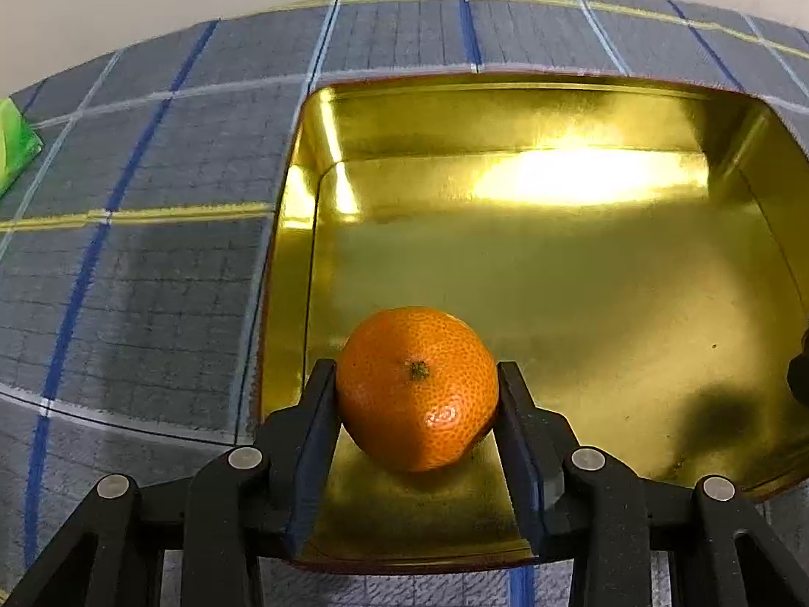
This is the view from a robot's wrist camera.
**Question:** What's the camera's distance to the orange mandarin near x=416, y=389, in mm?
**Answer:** Roughly 96 millimetres.

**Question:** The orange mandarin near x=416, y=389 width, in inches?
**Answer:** Roughly 1.5 inches.

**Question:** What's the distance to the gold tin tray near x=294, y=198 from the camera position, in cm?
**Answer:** Roughly 16.3 centimetres.

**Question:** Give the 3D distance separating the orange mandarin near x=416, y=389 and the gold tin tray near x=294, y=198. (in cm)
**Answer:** Roughly 9.5 centimetres.

